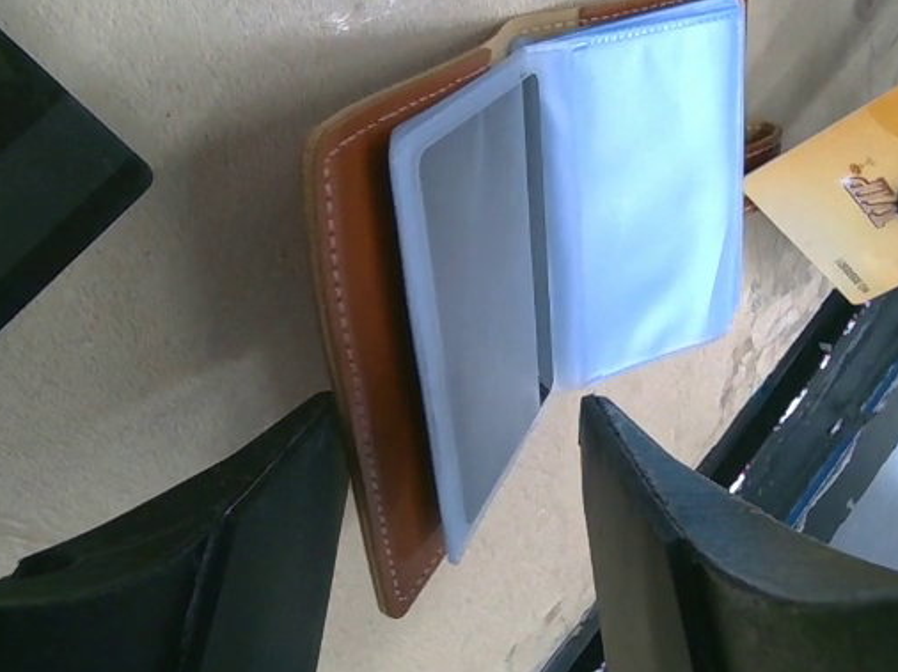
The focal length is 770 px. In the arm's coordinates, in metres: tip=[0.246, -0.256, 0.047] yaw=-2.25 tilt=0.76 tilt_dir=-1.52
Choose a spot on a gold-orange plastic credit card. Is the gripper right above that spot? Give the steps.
Gold-orange plastic credit card: at (874, 188)
Spot straight below the gripper: (459, 405)
Gap right in the image ≈ 0.148 m
Gap up in the image ≈ 0.023 m
Image right, in the arm's axes = (cos(yaw), sin(yaw)) = (cos(-2.25), sin(-2.25)) = (-0.628, -0.778)
Image up, in the arm's axes = (-sin(yaw), cos(yaw)) = (0.778, -0.628)
Move = gap right × image right + gap up × image up = 0.148 × (-0.628, -0.778) + 0.023 × (0.778, -0.628) = (-0.075, -0.130) m
Target = tip + move = (0.246, -0.256) + (-0.075, -0.130) = (0.171, -0.386) m
Distance to move = √((-0.075)² + (-0.130)²) = 0.150 m
Lined up (within 0.02 m)? 0.150 ≥ 0.02, so no
